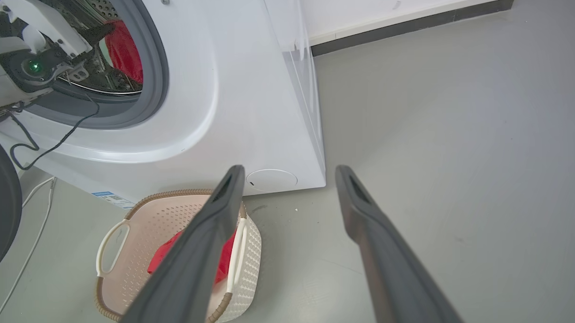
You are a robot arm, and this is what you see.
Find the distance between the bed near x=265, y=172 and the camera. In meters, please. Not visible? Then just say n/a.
n/a
Tell me if the surface at x=356, y=149 is nearer to the camera than 0.3 m. (Y/N)
N
How far off is the surface at x=508, y=101 from whoever took this picture, in meters?
0.569 m or so.
Where in the image do you see the basket, and how far from the camera (in meters)? Not visible? Then just say n/a.
x=151, y=229, 0.555 m
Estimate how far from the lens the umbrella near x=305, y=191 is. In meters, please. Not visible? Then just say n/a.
n/a
